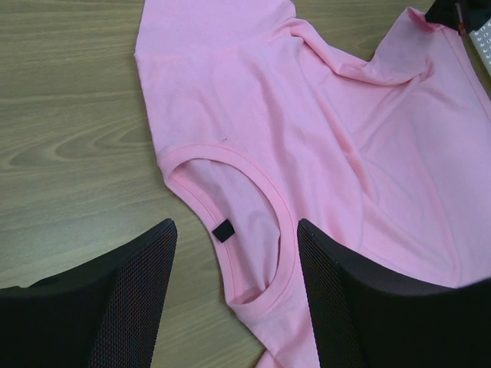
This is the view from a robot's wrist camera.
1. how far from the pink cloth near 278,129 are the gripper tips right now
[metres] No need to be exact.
Around 0.22 m to the pink cloth near 278,129.
